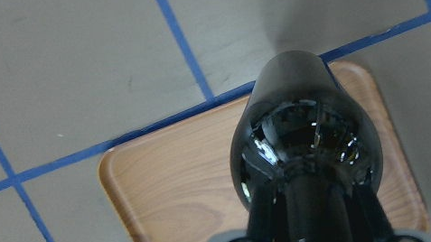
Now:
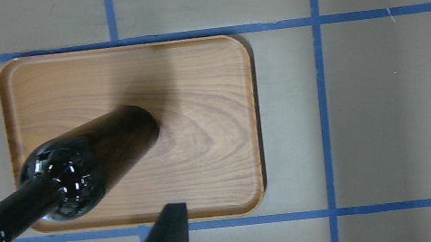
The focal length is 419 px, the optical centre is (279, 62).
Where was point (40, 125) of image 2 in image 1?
[157, 210]
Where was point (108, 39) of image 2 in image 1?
[203, 99]
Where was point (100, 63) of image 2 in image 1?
[203, 128]
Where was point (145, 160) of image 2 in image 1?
hidden
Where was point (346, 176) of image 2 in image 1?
out of view
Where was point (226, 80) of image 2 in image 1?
hidden
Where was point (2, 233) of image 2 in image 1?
out of view
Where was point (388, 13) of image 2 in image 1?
out of view
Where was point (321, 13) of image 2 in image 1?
out of view
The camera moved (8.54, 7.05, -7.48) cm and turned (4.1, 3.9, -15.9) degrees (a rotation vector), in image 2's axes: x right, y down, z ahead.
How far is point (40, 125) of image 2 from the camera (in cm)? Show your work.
Match in image 1: (157, 210)
Lens distortion: small
Corrected for the turn = (157, 210) rotated by (-4.1, -3.9, 15.9) degrees = (80, 203)
Shift in y = 203 − 125 = 78 px
Pixels from centre = 203 − 62 = 141 px
Depth = (focal length × move down − pixels from centre × move ahead) / shift = (419 × 7.05 − 141 × (-7.48)) / 78 = (2953.95 − (-1054.68)) / 78 = 4008.63 / 78 = 51.4 cm
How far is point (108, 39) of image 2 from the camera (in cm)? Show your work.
Match in image 1: (203, 99)
Lens distortion: small
Corrected for the turn = (203, 99) rotated by (-4.1, -3.9, 15.9) degrees = (161, 103)
Shift in y = 103 − 39 = 64 px
Pixels from centre = 103 − 62 = 41 px
Depth = (focal length × move down − pixels from centre × move ahead) / shift = (419 × 7.05 − 41 × (-7.48)) / 64 = (2953.95 − (-306.68)) / 64 = 3260.63 / 64 = 50.9 cm
